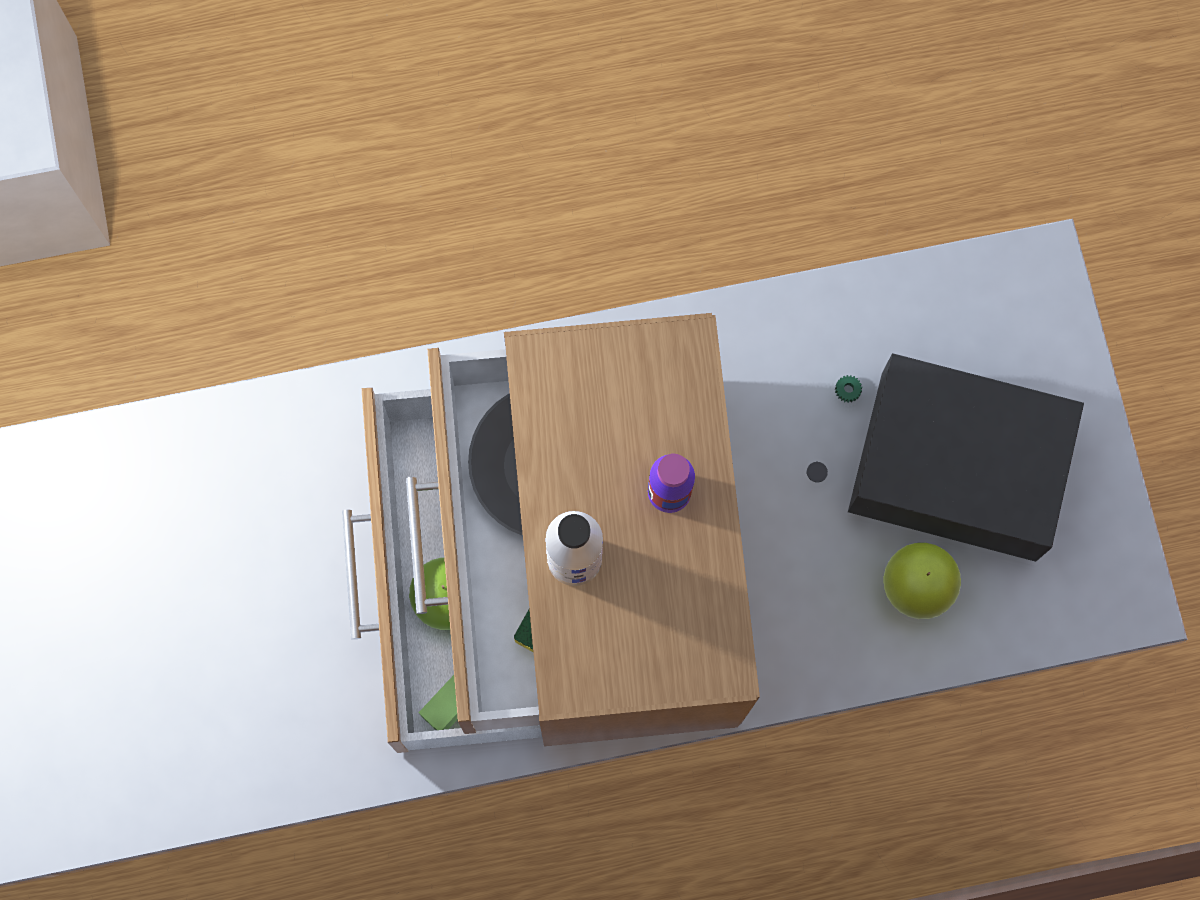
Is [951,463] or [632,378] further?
[951,463]

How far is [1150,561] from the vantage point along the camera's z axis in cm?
234.5

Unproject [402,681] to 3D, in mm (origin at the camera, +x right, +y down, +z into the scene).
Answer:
(-207, 243, 2206)

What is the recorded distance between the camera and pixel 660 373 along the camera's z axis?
2.12 metres

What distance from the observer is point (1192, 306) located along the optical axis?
10.828 ft

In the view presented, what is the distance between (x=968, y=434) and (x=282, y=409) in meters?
0.77

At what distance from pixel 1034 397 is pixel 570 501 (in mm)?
556

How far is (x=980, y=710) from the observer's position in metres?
3.15

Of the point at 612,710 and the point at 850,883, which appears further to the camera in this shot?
the point at 850,883

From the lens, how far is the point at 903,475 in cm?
227.9

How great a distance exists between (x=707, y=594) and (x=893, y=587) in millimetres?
294

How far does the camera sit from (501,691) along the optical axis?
7.126 feet

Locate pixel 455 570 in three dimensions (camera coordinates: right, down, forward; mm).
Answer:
(-143, 119, 2084)

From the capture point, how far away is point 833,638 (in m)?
2.32

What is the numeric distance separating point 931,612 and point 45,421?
3.311ft

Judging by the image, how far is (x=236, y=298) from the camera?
329.1 centimetres

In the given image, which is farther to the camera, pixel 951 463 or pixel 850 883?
pixel 850 883
